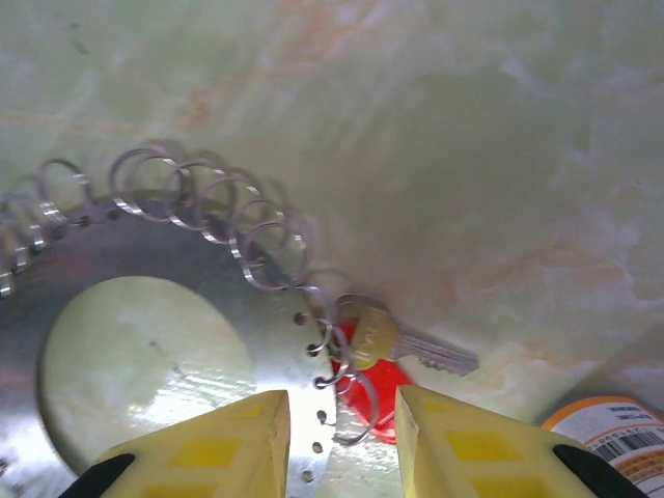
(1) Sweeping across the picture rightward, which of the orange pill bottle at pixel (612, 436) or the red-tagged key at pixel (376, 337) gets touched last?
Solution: the orange pill bottle
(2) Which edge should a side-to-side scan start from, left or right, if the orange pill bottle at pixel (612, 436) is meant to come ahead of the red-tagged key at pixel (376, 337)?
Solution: right
